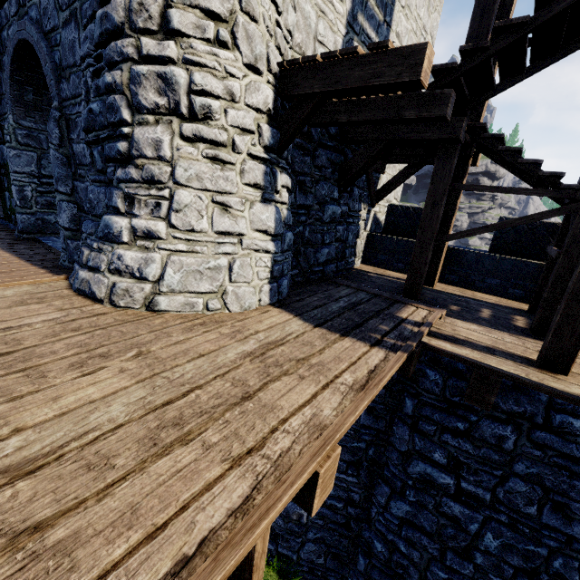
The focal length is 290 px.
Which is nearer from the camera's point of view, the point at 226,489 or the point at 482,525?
the point at 226,489

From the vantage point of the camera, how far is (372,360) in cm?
347

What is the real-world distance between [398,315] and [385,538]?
3.74 meters

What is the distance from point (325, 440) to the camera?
2.15 meters

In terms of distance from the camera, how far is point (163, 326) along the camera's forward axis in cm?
368

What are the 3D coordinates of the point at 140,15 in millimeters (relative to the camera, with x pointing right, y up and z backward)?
(-1696, 3100, -3279)

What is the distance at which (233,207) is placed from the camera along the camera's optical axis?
4.04 metres

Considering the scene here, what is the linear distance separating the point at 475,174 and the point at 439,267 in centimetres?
8456

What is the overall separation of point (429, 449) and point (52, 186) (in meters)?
10.6

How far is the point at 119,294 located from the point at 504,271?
28.3ft

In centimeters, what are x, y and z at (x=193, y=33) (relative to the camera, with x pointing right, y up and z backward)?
(-111, 295, -332)

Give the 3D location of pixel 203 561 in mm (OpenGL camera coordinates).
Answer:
(-422, -1323, -1413)

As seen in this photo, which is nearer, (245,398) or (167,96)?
(245,398)

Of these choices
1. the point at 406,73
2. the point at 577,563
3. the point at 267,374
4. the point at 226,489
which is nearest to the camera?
the point at 226,489

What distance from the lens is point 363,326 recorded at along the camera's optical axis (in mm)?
4406

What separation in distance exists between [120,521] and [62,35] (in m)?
6.91

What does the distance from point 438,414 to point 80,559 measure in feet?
14.7

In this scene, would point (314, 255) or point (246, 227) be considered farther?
point (314, 255)

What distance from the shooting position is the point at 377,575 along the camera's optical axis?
4906mm

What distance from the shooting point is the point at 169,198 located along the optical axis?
3789 mm

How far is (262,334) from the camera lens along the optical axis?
376 centimetres

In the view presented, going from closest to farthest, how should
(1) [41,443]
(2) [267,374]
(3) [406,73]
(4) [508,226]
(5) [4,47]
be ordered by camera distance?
1. (1) [41,443]
2. (2) [267,374]
3. (3) [406,73]
4. (4) [508,226]
5. (5) [4,47]

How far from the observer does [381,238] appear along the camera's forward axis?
925cm
